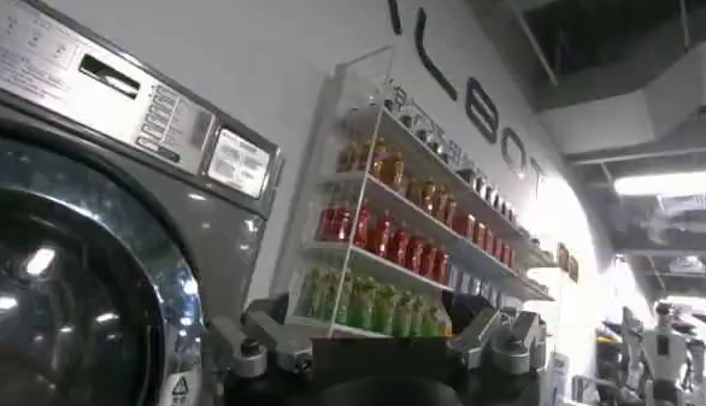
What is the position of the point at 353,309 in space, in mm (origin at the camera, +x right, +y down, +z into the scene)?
(3, 504, 1893)

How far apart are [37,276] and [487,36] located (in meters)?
4.023

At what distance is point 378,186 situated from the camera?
1870 millimetres

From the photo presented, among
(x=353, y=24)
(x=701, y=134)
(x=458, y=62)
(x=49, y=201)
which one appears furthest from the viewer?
(x=701, y=134)

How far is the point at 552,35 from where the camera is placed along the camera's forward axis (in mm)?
4723

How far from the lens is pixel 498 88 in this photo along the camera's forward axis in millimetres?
3931

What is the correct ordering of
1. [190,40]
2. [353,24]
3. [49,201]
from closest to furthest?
[49,201]
[190,40]
[353,24]

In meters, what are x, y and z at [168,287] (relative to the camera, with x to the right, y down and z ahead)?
(-0.271, 0.124, 0.580)

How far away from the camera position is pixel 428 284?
7.353ft

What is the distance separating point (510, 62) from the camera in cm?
419.7

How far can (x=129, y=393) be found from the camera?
550mm

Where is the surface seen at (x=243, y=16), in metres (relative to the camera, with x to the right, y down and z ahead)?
(-0.490, -0.837, 1.790)

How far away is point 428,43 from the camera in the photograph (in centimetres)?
296.8

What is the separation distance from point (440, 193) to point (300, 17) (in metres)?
1.244

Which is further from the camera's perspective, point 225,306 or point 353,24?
point 353,24

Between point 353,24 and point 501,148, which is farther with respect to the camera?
point 501,148

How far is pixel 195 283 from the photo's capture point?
61.5 cm

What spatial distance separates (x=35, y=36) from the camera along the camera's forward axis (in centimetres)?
46.7

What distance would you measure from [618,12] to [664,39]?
0.534 meters

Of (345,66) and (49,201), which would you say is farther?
(345,66)

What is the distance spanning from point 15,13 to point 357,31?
2114 mm

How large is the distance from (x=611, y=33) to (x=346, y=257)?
15.056 ft

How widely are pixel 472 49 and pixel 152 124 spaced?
3482 millimetres
